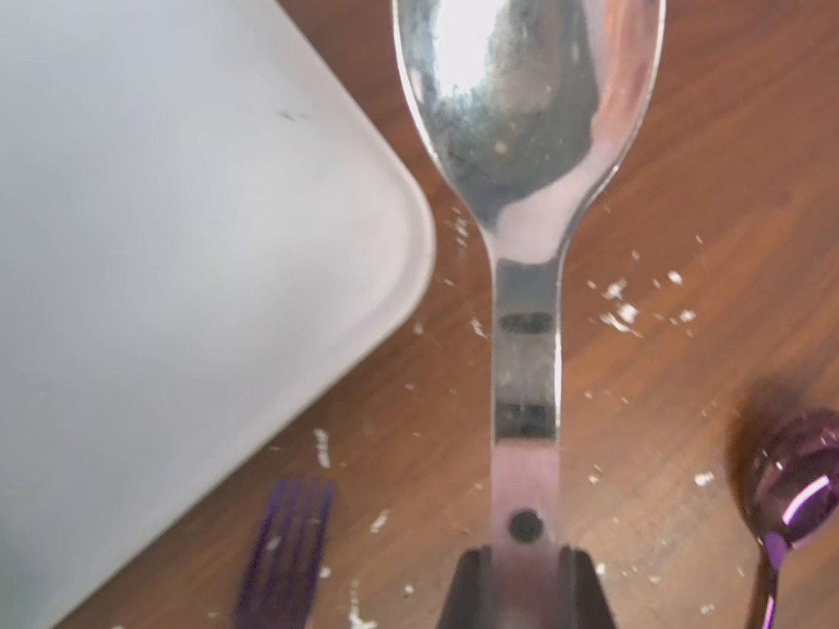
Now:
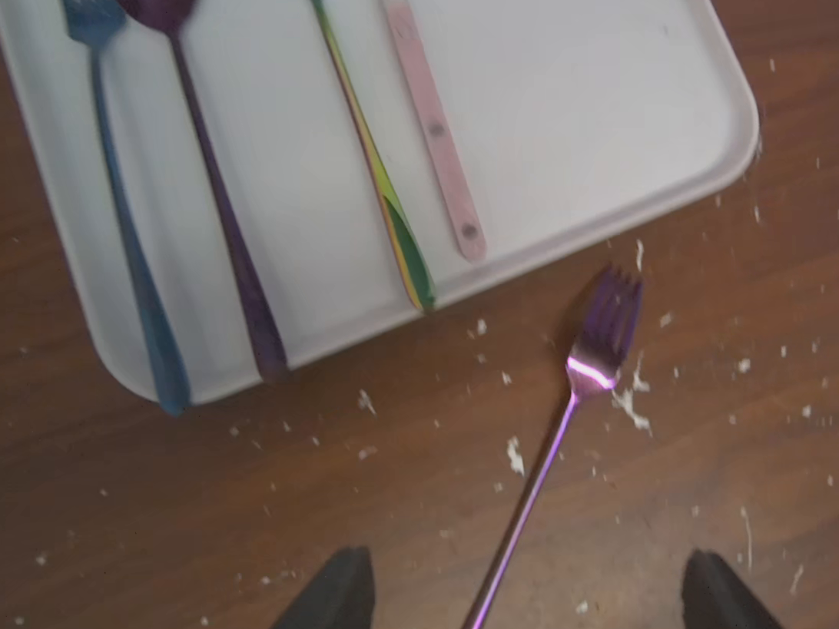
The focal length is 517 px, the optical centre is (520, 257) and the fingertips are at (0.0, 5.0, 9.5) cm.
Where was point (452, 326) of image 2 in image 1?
out of view
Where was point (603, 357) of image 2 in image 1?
out of view
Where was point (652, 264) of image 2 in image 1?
[343, 453]
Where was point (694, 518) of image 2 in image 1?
out of view
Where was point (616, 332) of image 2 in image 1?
[275, 599]
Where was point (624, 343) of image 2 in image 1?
[297, 603]
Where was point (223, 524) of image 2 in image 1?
out of view
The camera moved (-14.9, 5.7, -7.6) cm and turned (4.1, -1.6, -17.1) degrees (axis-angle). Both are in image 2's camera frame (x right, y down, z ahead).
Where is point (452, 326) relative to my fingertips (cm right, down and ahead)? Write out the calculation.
Same point in image 1: out of view, so can't triangulate
Estimated depth ≈ 24.5 cm
Right of the camera ≈ -3.2 cm
Down from the camera ≈ 3.0 cm
From the fingertips = (right, down, depth) − fingertips = (-3.2, 3.0, 24.5) − (0.0, 5.0, 9.5) = (-3.2, -2.0, 15.0) cm
Between the fingers? no
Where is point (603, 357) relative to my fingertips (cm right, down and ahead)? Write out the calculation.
Same point in image 1: out of view, so can't triangulate
Estimated depth ≈ 24.0 cm
Right of the camera ≈ 3.8 cm
Down from the camera ≈ 4.3 cm
From the fingertips = (right, down, depth) − fingertips = (3.8, 4.3, 24.0) − (0.0, 5.0, 9.5) = (3.8, -0.7, 14.5) cm
Between the fingers? no
